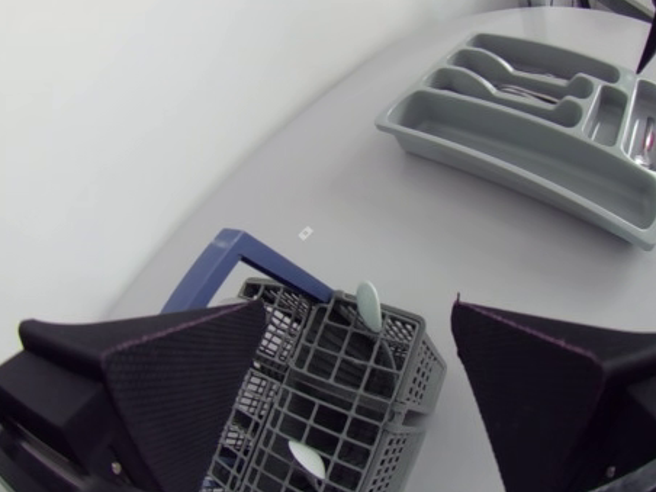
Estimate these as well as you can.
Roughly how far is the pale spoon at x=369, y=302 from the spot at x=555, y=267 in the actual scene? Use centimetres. The distance is about 21 centimetres.
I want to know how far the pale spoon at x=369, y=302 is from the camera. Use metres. Roughly 0.17 metres from the viewpoint.
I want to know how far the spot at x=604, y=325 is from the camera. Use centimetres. Close to 21 centimetres.
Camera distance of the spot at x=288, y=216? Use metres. Its depth is about 0.46 metres.
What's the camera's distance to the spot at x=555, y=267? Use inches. Around 10 inches.
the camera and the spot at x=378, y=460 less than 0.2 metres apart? yes
